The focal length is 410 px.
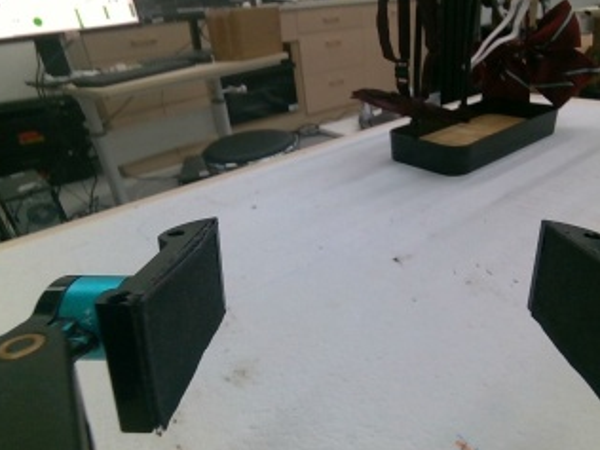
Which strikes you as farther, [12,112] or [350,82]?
[350,82]

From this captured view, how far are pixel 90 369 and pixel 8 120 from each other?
2.528 m

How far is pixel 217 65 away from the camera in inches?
61.46

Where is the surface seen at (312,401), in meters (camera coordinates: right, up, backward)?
(0.006, -0.079, -0.184)

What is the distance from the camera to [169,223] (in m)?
0.372

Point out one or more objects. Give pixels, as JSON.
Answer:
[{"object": "rack", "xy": [475, 139]}]

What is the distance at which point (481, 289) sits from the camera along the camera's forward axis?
23.5 centimetres

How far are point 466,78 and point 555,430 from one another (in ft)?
1.424

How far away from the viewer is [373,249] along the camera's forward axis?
0.290 meters

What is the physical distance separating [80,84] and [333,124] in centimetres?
194.5

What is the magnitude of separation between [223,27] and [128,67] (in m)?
0.380

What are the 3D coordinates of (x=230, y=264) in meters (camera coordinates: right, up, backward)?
(-0.048, -0.028, -0.297)

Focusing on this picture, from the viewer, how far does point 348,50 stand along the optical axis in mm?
2941

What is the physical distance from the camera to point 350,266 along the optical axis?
0.275 meters

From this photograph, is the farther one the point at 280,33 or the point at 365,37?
the point at 365,37

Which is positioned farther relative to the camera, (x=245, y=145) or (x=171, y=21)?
(x=171, y=21)

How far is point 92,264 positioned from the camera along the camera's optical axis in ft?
1.061

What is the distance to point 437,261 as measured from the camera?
26.7cm
